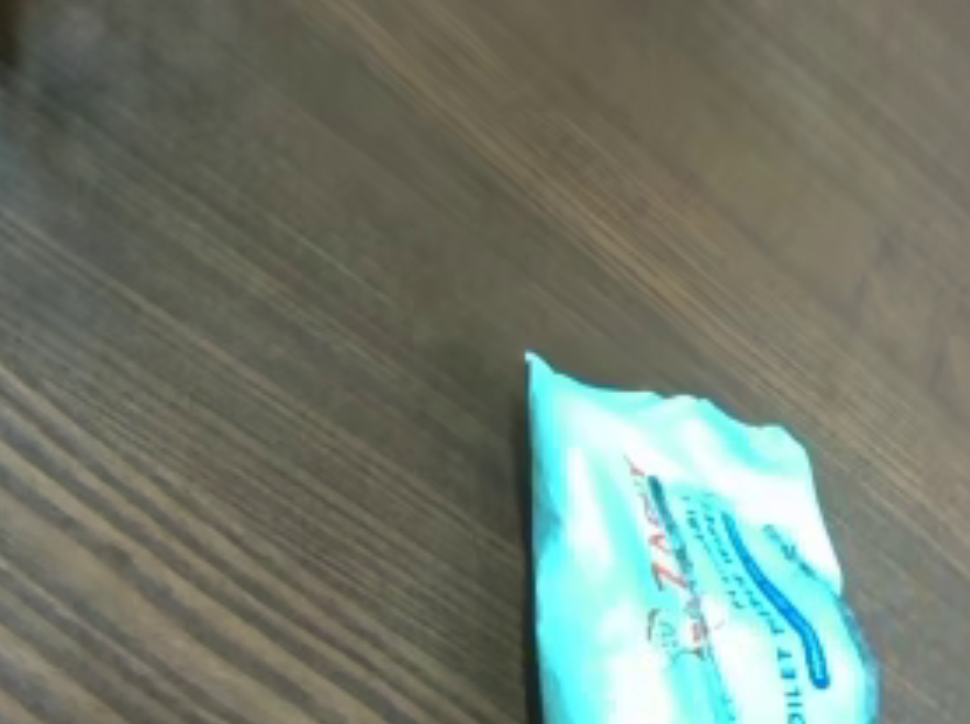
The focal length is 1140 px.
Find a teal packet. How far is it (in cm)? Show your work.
Position in the image: (684, 617)
Endpoints: (538, 669), (867, 650)
Size in pixels = sqrt((867 - 538)**2 + (669 - 650)**2) = 330 px
Physical size ~ 6.5 cm
Distance = focal length * physical size / size in pixels = 1140 * 6.5 / 330 = 22.5 cm
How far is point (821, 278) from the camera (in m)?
0.346
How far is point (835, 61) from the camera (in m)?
0.407
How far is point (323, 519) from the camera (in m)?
0.222
